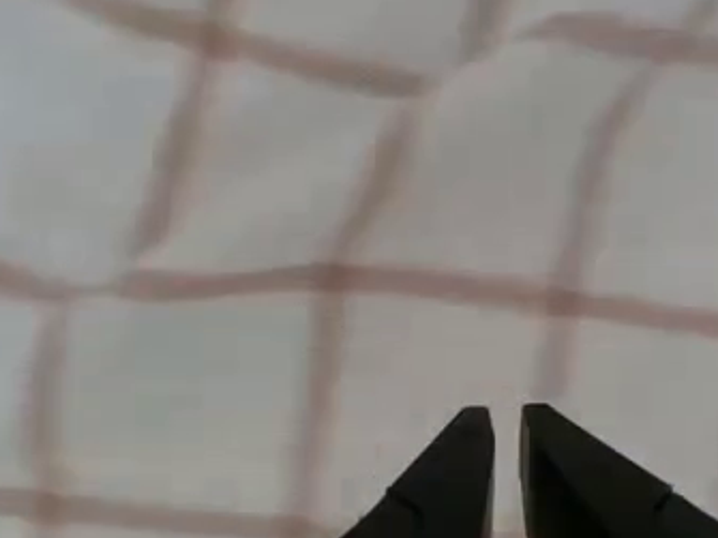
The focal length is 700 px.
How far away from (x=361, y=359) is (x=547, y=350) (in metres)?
0.045

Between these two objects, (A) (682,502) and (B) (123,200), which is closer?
(A) (682,502)

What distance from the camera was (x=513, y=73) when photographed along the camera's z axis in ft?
0.517

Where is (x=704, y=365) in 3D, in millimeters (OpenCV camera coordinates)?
(86, 24, 163)

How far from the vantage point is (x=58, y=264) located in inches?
6.32

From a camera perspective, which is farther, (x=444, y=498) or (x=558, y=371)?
(x=558, y=371)

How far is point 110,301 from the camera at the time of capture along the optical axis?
161 millimetres

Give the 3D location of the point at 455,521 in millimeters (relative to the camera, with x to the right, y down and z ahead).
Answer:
(9, 25, 65)

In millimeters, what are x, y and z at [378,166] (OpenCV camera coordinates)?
(5, -23, 159)

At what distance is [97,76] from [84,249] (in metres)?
0.037

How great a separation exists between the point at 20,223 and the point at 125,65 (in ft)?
0.134

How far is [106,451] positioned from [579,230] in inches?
4.75

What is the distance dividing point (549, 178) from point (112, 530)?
13.0 cm

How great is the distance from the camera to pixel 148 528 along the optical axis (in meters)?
0.165

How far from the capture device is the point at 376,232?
0.525 ft

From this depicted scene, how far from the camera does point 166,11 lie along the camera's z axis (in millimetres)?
157

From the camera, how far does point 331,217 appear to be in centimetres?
16.0

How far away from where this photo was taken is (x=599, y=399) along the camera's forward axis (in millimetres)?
163

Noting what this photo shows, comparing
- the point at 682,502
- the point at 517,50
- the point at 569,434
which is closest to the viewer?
the point at 682,502

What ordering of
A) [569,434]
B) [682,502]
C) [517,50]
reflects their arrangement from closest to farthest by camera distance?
[682,502] → [569,434] → [517,50]

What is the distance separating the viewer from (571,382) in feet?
0.534

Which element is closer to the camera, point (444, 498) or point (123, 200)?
point (444, 498)

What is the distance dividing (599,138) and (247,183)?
81 millimetres
